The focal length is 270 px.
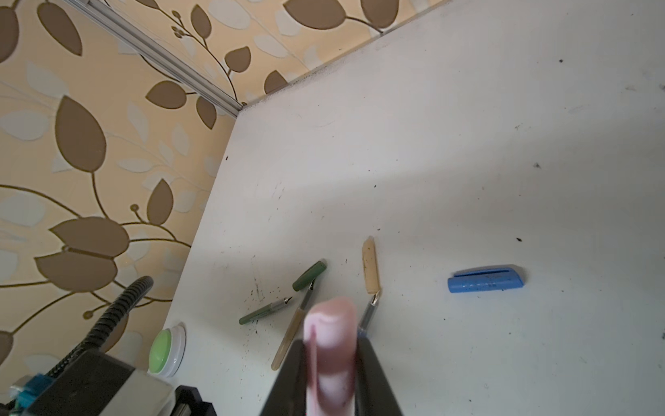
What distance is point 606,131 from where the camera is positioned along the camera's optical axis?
22.4 cm

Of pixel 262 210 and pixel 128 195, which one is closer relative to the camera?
pixel 262 210

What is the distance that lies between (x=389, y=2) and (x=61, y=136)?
699 millimetres

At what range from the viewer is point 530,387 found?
0.205 metres

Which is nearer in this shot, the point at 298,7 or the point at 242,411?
the point at 242,411

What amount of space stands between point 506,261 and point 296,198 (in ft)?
1.045

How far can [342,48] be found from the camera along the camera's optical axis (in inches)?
21.51

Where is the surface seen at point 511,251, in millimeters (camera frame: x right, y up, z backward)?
(157, -35, -240)

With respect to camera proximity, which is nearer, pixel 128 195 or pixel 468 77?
pixel 468 77

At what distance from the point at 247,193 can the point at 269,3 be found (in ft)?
1.145

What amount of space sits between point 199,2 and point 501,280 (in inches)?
26.40

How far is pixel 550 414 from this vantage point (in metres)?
0.195

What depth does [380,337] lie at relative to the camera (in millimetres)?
290

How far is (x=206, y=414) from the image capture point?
203 mm

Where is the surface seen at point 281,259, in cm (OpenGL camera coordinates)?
(-8.1, -7.7, -43.6)

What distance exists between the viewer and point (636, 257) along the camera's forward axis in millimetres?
191

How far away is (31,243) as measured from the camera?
529 mm
